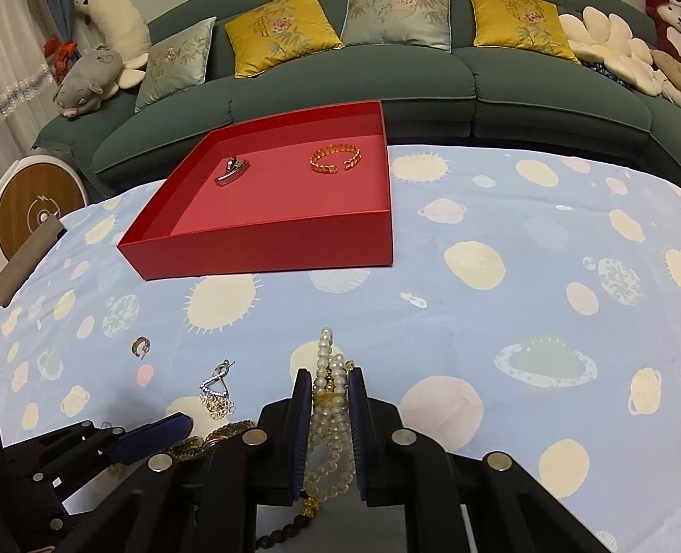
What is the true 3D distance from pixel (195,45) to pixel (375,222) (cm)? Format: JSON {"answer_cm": 139}
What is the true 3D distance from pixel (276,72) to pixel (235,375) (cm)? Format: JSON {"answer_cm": 100}
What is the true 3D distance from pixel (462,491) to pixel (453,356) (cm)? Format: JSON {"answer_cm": 12}
